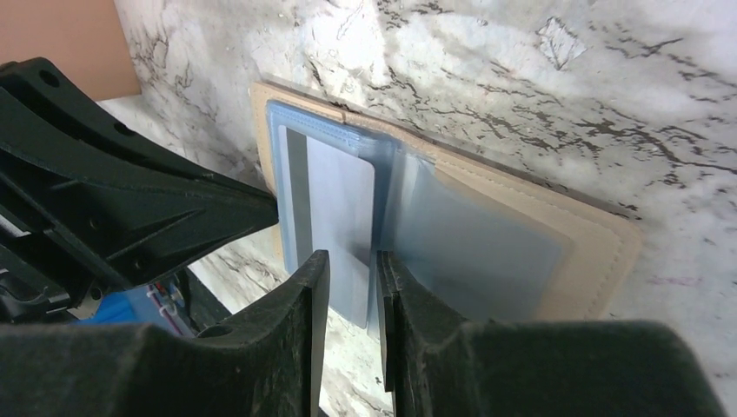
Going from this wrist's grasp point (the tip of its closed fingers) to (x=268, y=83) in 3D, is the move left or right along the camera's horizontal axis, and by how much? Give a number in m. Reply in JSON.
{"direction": "left", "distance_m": 0.040}

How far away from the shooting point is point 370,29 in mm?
124

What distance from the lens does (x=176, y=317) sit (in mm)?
480

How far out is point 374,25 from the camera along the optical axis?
123 mm

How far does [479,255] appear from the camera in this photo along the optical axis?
127 mm

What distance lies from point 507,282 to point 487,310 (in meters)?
0.015

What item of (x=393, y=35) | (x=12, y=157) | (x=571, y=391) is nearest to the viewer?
(x=571, y=391)

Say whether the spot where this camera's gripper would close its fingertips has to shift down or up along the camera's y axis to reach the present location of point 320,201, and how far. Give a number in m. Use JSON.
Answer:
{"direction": "up", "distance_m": 0.022}

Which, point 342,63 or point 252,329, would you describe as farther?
point 342,63

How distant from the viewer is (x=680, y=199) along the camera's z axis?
0.282 feet

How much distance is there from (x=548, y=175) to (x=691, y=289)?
43 mm

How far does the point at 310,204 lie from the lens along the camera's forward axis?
172mm

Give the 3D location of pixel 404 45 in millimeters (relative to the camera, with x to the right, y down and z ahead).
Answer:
(10, -52, 119)

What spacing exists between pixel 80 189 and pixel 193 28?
10.1cm

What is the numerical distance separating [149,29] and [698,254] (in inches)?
11.30

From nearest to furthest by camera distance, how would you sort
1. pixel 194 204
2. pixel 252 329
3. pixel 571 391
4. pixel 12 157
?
1. pixel 571 391
2. pixel 252 329
3. pixel 12 157
4. pixel 194 204

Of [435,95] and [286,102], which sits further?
[286,102]

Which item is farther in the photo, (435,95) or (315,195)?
(315,195)

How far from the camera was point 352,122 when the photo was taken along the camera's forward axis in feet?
0.473

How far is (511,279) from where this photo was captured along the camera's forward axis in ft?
0.403

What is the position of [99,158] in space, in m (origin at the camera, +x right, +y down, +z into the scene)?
(-0.113, -0.022, 0.155)

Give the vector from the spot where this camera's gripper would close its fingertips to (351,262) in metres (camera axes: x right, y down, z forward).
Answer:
(-0.002, 0.005, 0.019)

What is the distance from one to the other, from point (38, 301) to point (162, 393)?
20.4 cm

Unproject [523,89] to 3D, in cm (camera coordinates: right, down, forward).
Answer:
(4.1, -3.2, 10.0)

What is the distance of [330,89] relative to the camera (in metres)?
0.147

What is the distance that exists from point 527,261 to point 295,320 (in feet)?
0.243

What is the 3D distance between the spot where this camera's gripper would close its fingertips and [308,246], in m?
0.045
